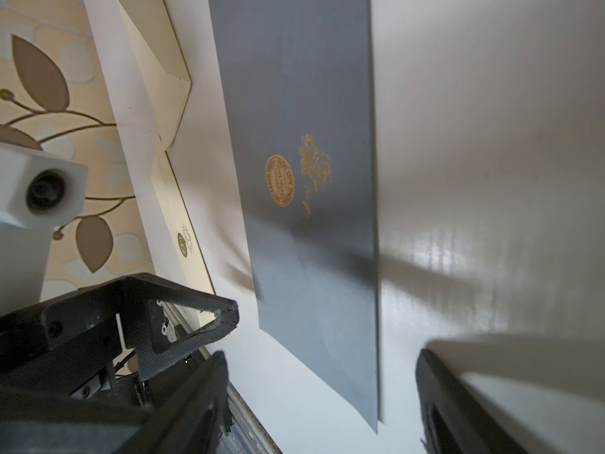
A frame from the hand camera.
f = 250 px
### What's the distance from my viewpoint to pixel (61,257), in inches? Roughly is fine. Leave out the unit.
21

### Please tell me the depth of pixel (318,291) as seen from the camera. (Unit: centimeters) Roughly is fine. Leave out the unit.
14

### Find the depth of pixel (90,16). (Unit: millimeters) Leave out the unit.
464

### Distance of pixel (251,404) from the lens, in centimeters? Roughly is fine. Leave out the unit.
28

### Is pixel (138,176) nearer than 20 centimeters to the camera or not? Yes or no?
No

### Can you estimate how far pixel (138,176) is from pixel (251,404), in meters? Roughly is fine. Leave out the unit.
0.39

